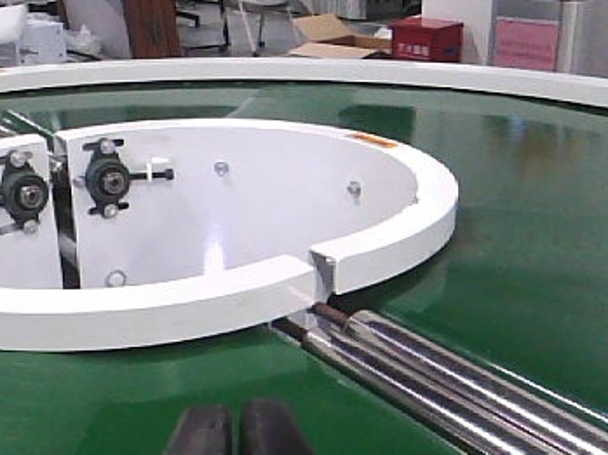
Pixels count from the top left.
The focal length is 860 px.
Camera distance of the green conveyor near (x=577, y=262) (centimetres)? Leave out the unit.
80.9

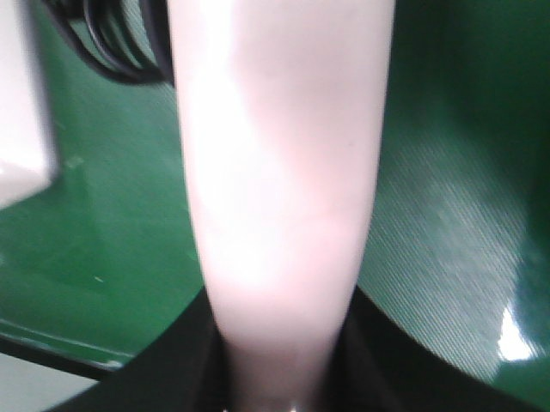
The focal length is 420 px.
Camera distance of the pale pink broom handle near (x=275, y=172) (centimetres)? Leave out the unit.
7.9

